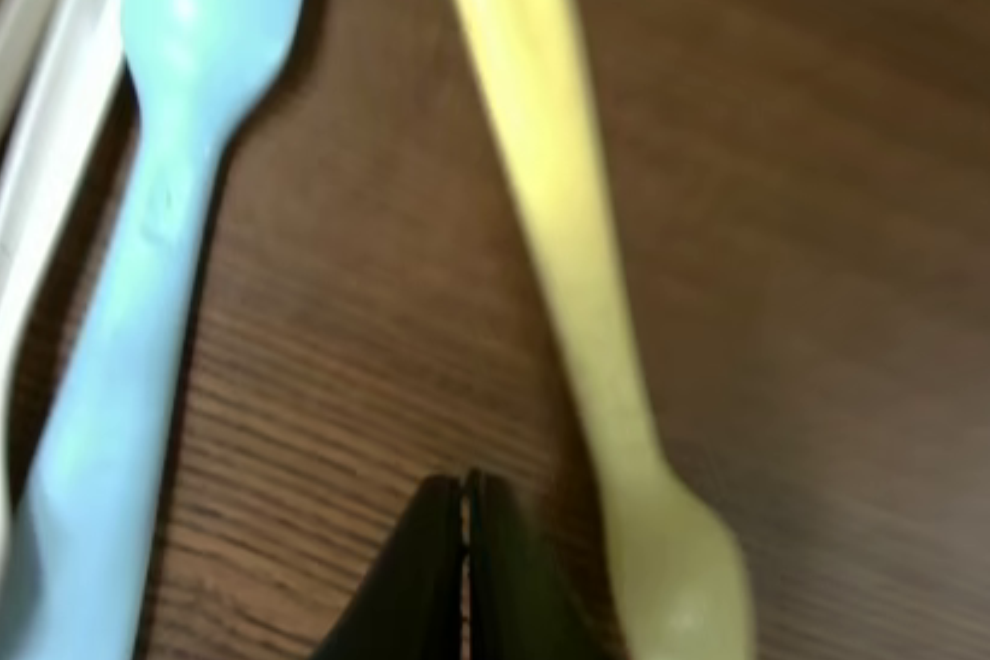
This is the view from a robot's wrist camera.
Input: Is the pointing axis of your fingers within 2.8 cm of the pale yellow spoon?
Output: no
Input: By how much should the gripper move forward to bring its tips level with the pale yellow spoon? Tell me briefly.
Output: About 2.5 cm, forward only.
